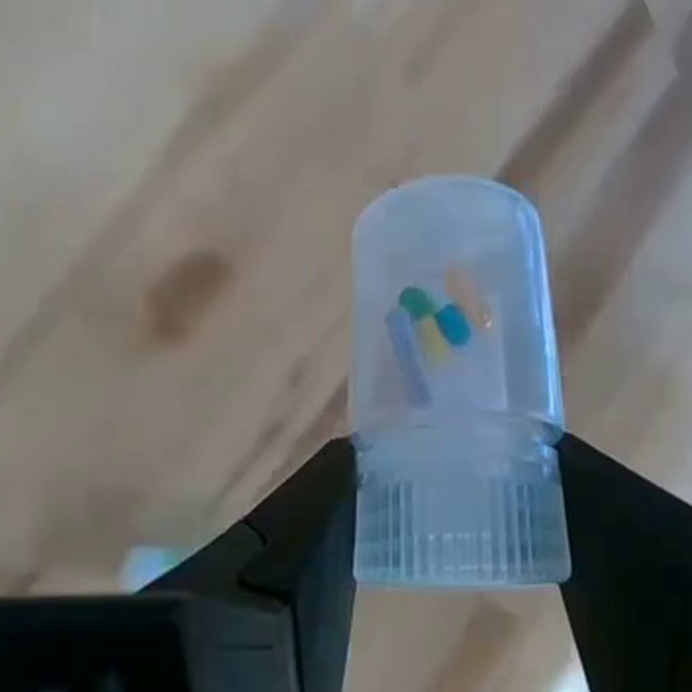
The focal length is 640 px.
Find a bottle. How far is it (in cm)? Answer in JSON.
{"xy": [457, 418], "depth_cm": 9.3}
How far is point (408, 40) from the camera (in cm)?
22.3
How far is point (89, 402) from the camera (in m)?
0.193
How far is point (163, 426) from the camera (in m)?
0.206
